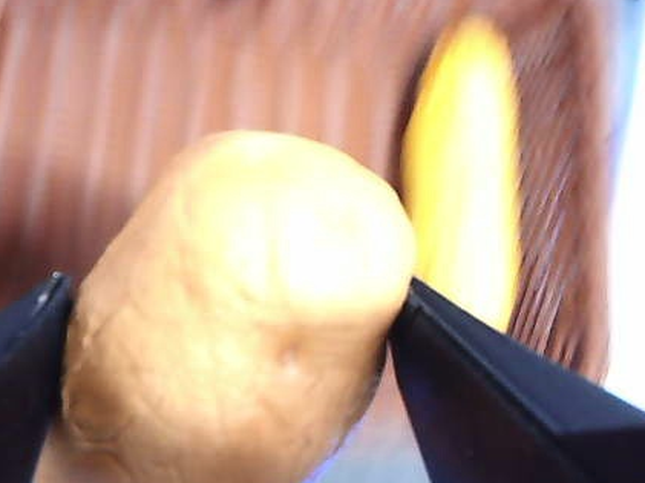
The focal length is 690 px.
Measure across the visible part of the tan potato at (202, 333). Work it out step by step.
Actual size ≈ 5.2 cm
Endpoints: (75, 305), (380, 374)
Size in pixels = √((380 − 75)² + (374 − 305)²) = 313 px
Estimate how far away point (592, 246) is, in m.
0.305
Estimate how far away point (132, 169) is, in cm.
33.3
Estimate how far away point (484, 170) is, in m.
0.317
